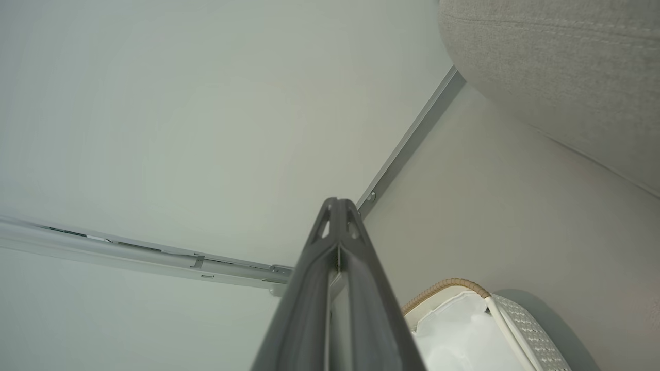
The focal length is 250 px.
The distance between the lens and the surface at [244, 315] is 735 millimeters.
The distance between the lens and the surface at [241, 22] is 503 millimeters.
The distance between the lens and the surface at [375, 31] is 557 millimeters.
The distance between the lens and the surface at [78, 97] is 512 millimeters.
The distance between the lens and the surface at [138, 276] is 679 millimeters.
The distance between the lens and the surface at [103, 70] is 496 millimeters.
